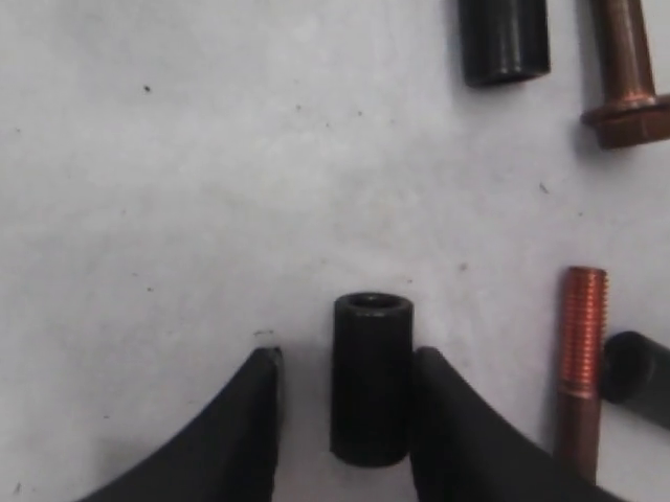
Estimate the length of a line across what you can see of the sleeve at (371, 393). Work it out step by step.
Actual size ≈ 3.7 cm
Edge pixels: (369, 467), (374, 293)
Size in pixels = √((374 − 369)² + (467 − 293)²) = 174 px
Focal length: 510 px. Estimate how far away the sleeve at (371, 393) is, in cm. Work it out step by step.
Depth = focal length × actual size / size in pixels = 510 × 3.7 / 174 = 10.8 cm
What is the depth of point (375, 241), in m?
0.126
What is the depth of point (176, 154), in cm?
11.7
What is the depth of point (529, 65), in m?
0.108
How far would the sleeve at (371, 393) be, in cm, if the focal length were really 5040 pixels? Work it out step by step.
Depth = focal length × actual size / size in pixels = 5040 × 3.7 / 174 = 107.2 cm
